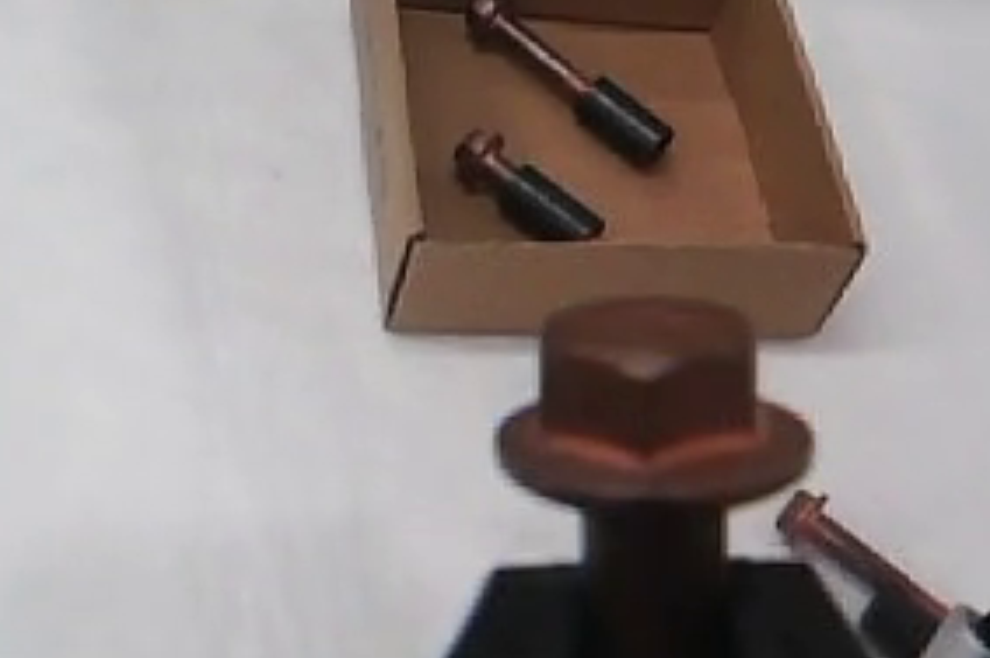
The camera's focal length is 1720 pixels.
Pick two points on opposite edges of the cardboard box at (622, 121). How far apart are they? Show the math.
Real size ≈ 15.7 cm
Opposite edges: (366, 116), (824, 125)
Size in the image = √((824 − 366)² + (125 − 116)²) = 458 px
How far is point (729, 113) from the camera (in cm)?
65.0
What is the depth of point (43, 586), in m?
0.464
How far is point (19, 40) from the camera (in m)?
0.581
